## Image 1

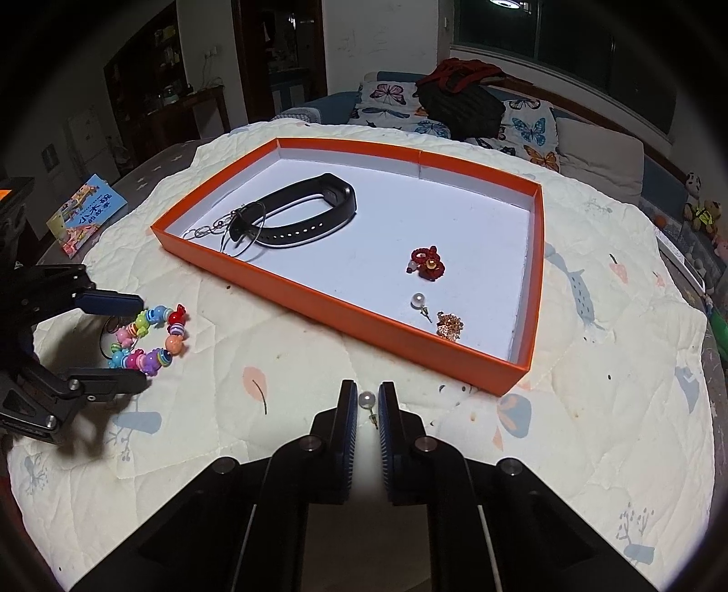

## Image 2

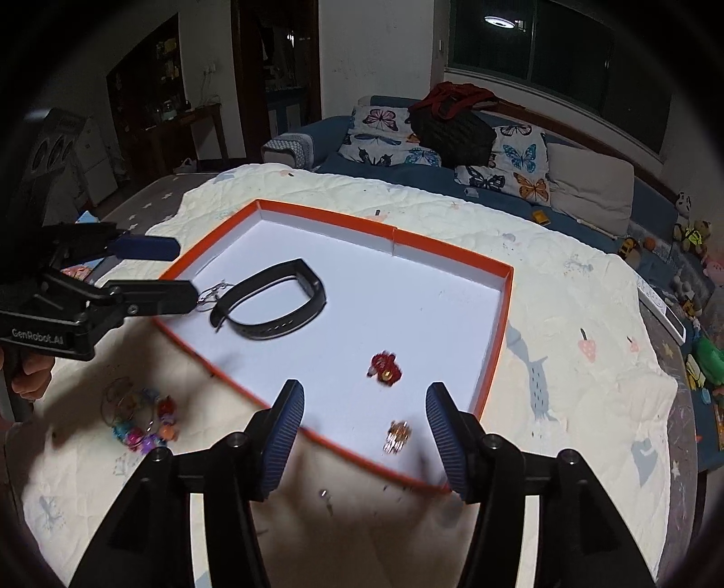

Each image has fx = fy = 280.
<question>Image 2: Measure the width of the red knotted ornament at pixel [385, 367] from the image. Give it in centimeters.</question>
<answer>The red knotted ornament at pixel [385, 367]: about 2.3 cm.</answer>
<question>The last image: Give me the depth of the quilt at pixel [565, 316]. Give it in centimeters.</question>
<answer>The camera is 22.2 cm from the quilt at pixel [565, 316].</answer>
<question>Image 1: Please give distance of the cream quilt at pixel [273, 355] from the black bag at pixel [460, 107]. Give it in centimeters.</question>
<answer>I'd say 156.1 cm.</answer>
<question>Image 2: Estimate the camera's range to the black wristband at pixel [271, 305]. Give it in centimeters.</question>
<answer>Its depth is about 23.0 cm.</answer>
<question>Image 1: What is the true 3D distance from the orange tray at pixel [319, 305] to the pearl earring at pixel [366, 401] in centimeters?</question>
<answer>My estimate is 5.1 cm.</answer>
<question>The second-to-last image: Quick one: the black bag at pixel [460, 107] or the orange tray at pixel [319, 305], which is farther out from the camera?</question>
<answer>I'd go with the black bag.</answer>
